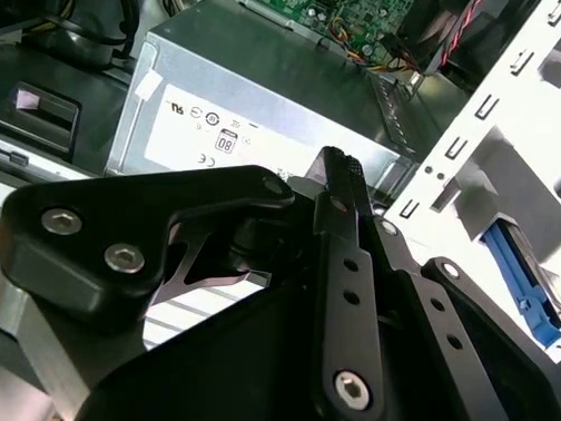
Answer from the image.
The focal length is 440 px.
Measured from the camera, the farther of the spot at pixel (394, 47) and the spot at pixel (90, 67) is the spot at pixel (90, 67).
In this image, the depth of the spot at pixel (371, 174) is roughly 22.2 cm.
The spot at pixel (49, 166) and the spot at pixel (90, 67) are 15.9 cm apart.
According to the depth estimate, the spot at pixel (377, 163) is 21.9 cm from the camera.
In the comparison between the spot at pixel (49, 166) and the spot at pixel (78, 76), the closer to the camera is the spot at pixel (49, 166).
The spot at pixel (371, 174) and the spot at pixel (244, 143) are 6.6 cm apart.
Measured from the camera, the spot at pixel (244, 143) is 21.9 cm away.
